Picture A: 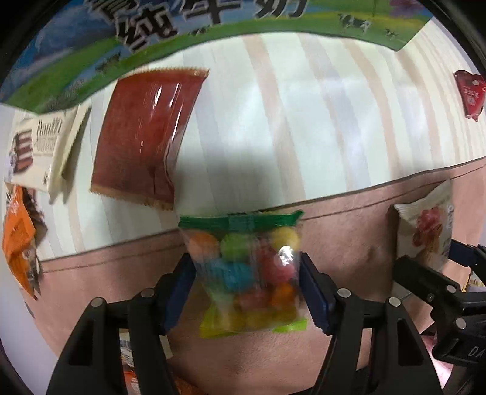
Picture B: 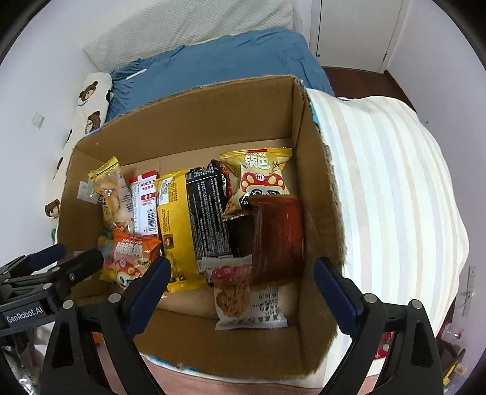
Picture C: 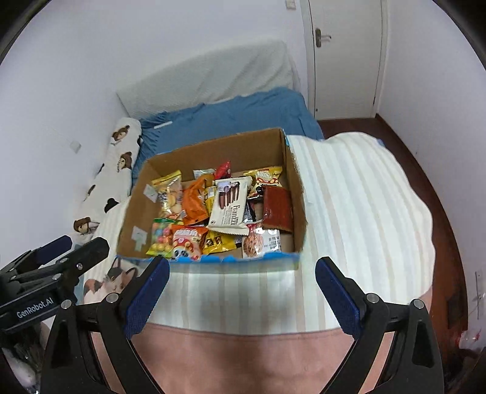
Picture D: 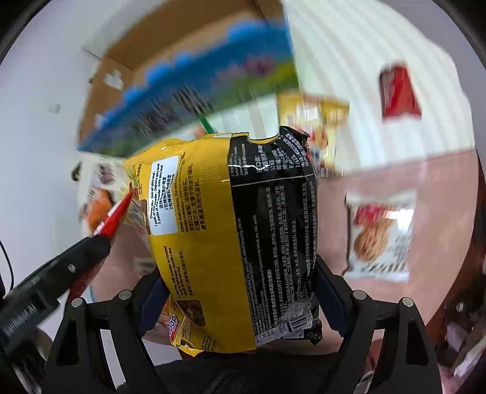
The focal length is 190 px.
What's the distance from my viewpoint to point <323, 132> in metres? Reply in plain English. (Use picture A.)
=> Roughly 0.121m.
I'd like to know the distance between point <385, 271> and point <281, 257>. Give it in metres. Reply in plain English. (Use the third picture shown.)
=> My estimate is 0.233m.
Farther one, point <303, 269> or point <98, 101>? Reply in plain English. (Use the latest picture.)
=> Looks like point <98, 101>.
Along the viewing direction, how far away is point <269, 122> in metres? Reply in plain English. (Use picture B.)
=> I'd estimate 0.224m.
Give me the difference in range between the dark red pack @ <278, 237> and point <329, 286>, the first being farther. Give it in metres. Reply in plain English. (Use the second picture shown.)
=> My estimate is 0.102m.
